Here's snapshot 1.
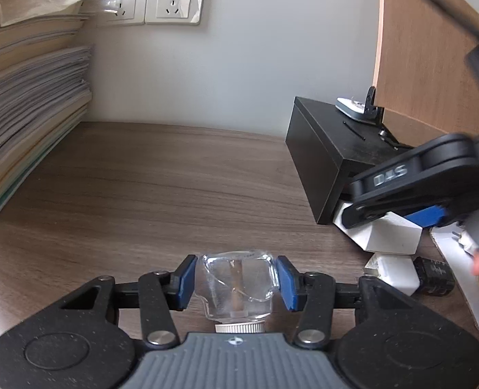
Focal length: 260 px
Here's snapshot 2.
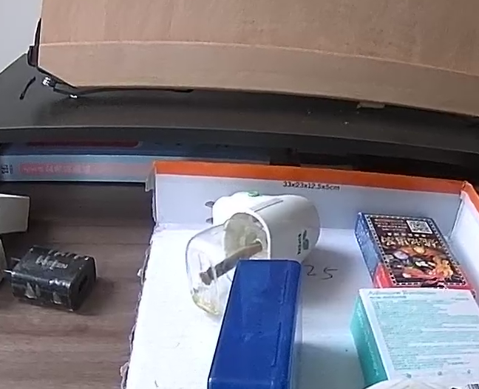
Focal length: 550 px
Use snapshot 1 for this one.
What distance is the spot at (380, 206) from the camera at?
I'd estimate 14.6 centimetres.

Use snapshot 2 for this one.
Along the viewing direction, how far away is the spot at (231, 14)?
The depth is 40.7 centimetres.

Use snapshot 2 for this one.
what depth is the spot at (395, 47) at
Roughly 41.2 centimetres from the viewpoint.

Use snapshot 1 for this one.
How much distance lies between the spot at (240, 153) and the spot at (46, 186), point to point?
About 25.0 centimetres, straight-line.

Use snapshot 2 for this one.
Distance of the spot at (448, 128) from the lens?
The camera is 40.5 centimetres from the spot at (448, 128).

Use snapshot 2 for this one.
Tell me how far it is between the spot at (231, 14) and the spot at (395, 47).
Looks like 12.8 centimetres.

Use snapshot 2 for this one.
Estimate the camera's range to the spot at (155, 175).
38.0 centimetres.

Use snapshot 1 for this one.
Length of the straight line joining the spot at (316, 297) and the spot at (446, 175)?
That's roughly 9.8 centimetres.

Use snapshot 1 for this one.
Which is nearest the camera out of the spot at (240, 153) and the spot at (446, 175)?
The spot at (446, 175), I think.

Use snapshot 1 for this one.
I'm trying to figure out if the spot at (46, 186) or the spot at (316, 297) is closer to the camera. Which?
The closer one is the spot at (316, 297).

